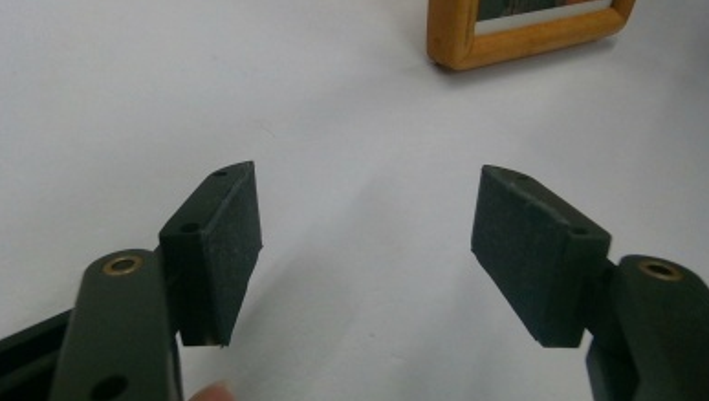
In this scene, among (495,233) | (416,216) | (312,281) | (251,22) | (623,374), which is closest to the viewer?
(623,374)

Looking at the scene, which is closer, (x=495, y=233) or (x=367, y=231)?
(x=495, y=233)

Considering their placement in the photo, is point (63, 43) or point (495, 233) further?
point (63, 43)

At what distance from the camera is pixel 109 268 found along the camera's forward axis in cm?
6.8

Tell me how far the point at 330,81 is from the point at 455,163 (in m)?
0.067

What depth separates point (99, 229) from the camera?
12.6 cm

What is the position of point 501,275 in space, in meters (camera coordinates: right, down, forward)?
(0.035, 0.018, 0.096)

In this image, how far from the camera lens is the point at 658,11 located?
0.856 feet

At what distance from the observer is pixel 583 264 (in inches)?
2.99

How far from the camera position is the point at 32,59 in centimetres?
15.9

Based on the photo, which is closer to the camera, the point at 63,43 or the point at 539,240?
the point at 539,240

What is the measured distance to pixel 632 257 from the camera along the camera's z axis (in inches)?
2.94

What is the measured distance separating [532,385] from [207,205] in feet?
0.366

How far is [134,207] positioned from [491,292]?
12.6 cm

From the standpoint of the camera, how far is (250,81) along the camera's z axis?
6.81 inches

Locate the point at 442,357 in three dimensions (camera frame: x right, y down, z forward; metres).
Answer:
(0.027, 0.049, 0.124)

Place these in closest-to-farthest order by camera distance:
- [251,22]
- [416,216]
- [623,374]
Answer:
[623,374] < [416,216] < [251,22]

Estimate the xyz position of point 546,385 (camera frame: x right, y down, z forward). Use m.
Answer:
(0.060, 0.058, 0.125)

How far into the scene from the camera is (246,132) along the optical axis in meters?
0.158

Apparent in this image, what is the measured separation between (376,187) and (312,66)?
71 mm

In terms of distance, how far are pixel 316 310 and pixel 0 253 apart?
9.8 centimetres

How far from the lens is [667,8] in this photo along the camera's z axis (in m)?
0.266

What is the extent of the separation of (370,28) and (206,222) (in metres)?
0.168
